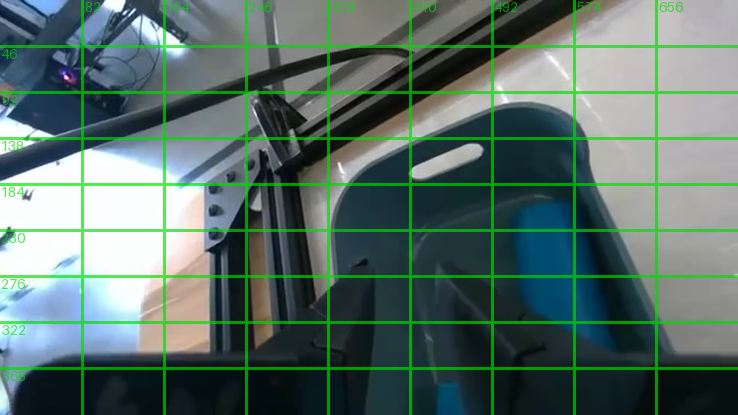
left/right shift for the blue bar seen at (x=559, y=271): right 2.3 in
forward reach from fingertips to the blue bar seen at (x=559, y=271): 0.9 in
